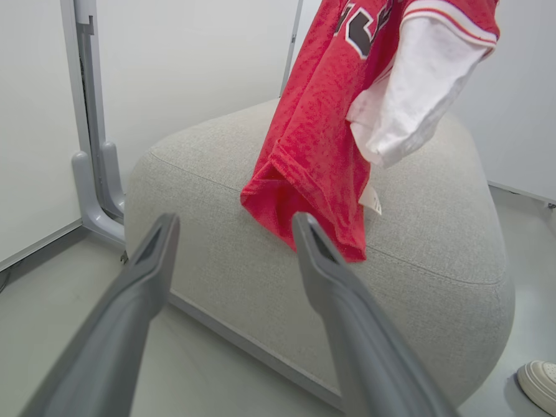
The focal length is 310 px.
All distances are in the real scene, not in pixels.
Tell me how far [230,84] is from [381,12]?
0.895 meters

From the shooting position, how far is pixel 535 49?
1102 mm

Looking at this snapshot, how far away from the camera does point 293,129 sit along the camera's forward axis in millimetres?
275

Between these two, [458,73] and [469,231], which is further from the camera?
[469,231]

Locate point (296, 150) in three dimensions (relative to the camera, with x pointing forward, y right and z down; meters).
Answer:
(0.274, 0.015, -0.052)

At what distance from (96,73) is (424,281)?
0.674 metres

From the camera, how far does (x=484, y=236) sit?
38.6 centimetres

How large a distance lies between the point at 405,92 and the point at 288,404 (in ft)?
1.651

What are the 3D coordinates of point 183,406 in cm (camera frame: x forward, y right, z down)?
(47.2, -15.0, 31.5)

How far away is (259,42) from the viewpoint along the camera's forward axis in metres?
1.152

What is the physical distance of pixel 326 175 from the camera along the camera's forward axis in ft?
0.955

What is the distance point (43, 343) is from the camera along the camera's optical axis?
1.628 feet

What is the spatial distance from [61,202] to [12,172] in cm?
13.0

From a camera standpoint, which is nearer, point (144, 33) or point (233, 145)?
point (233, 145)

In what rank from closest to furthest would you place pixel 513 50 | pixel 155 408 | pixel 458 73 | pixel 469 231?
pixel 458 73 < pixel 469 231 < pixel 155 408 < pixel 513 50

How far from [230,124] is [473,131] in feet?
3.801

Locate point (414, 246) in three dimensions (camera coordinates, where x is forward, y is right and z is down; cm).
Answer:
(35.1, 14.8, 4.1)

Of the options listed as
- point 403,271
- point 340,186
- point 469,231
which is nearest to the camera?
point 340,186

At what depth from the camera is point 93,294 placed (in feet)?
1.974

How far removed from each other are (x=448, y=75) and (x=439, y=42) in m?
0.026

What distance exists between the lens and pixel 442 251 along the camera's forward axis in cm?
34.8

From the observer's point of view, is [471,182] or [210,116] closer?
[471,182]

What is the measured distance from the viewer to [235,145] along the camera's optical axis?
471 millimetres
